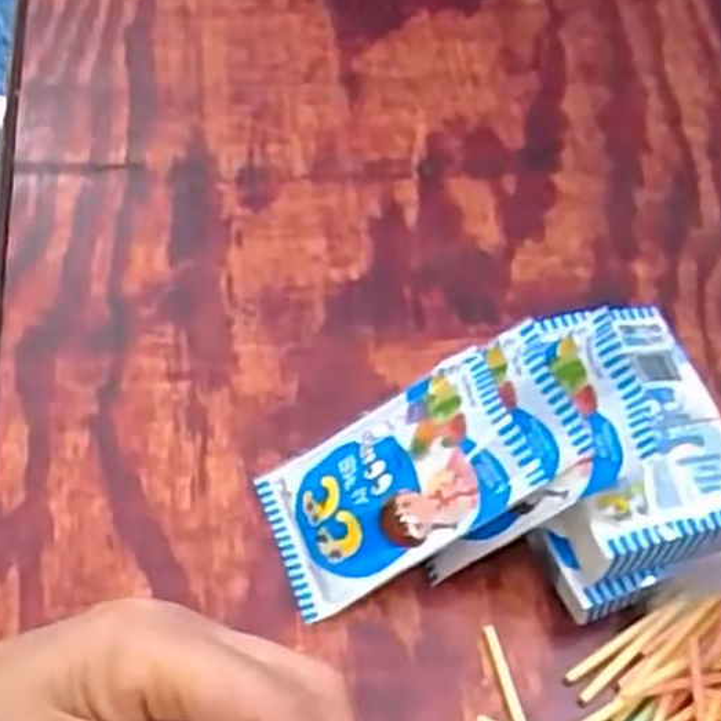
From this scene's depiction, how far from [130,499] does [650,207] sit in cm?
29.2

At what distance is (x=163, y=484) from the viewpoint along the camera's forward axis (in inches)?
16.95

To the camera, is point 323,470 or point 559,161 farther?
point 559,161

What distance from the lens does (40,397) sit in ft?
1.48

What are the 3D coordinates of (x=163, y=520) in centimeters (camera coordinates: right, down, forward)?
(-7.6, 6.2, 41.8)

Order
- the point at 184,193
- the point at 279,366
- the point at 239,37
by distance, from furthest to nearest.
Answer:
the point at 239,37 → the point at 184,193 → the point at 279,366

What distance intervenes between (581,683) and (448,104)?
0.32 meters

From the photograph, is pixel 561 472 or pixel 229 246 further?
pixel 229 246

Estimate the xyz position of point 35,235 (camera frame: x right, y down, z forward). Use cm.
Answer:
(-15.0, -5.7, 51.7)

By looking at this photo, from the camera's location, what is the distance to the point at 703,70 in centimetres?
60.3

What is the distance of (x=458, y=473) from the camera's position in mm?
388

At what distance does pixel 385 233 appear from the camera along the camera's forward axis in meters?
0.52

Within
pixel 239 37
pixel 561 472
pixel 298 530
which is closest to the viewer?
pixel 561 472

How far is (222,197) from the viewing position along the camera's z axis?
533 mm

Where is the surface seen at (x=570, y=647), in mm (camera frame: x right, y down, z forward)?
(77, 105, 388)

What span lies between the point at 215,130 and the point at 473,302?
0.16m

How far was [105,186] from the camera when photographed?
0.54 metres

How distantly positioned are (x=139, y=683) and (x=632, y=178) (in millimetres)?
389

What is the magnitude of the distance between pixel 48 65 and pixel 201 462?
247mm

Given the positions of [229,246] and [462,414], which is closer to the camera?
[462,414]

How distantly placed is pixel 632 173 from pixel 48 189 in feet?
0.94

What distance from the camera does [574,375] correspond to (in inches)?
15.23

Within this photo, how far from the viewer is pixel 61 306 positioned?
48.5cm
